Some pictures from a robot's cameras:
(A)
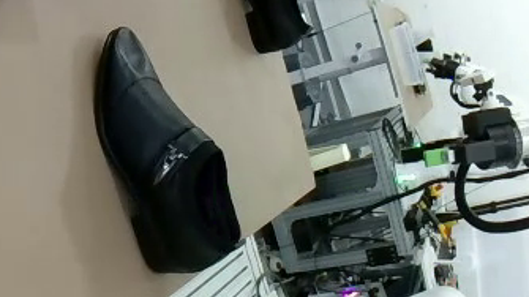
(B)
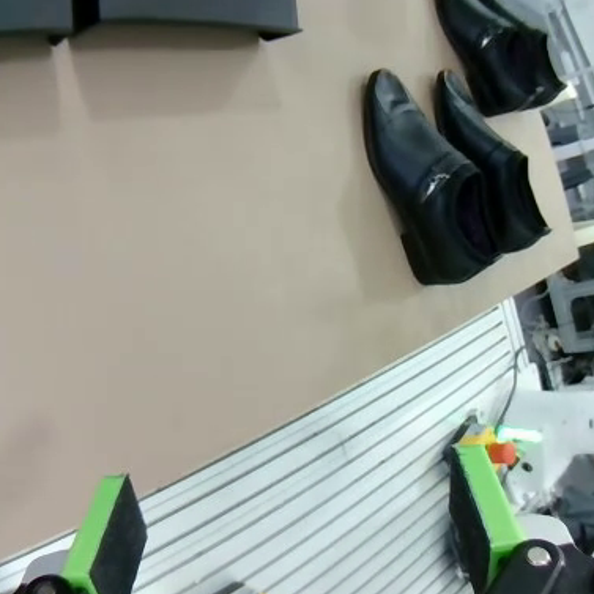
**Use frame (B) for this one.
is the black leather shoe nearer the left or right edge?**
right

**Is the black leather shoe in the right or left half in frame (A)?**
left

